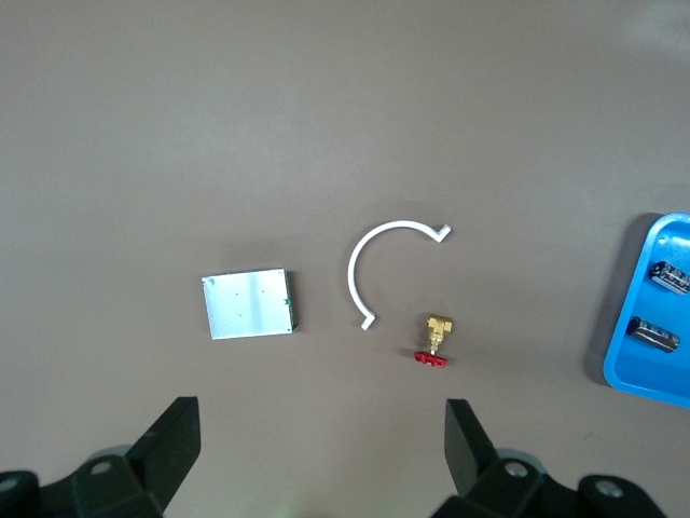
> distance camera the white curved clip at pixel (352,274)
63.3 cm
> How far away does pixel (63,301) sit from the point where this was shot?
70.2 cm
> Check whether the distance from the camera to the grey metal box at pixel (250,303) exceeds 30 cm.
Yes
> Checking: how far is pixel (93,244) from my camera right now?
68.4 cm
